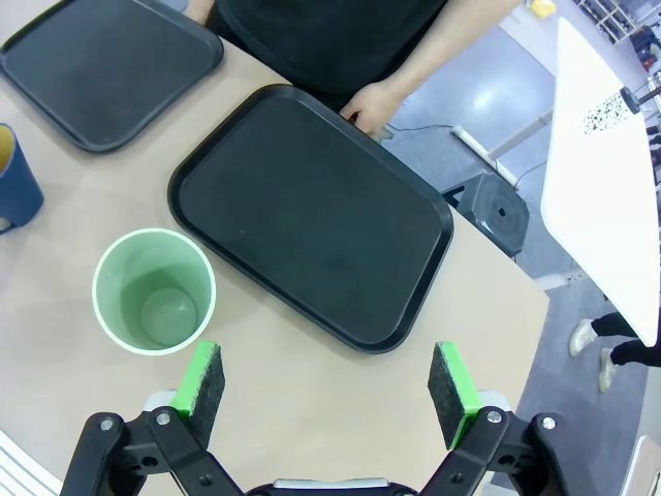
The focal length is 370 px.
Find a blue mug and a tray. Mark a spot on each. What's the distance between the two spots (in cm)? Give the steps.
Blue mug: at (22, 196), depth ≈ 29.5 cm
Tray: at (287, 191), depth ≈ 46.1 cm
Difference across the image ≈ 27.4 cm
Depth difference = 46.1 - 29.5 = 16.6 cm
Total distance = sqrt(difference across the image^2 + depth difference^2) = sqrt(27.4^2 + 16.6^2) = 32.0 cm
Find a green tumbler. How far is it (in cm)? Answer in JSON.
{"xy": [155, 281], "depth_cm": 35.1}
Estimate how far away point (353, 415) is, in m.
0.42
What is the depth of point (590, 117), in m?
0.80
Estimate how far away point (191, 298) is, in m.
0.38
